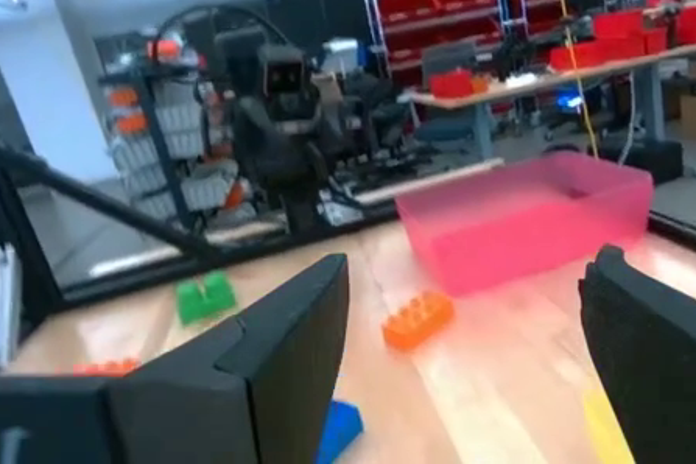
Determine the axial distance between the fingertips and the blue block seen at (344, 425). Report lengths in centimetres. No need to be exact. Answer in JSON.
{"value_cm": 16}
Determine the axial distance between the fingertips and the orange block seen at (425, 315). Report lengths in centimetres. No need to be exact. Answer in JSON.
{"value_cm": 28}
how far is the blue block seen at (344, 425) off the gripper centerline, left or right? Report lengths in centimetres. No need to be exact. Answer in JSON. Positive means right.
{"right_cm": -6}
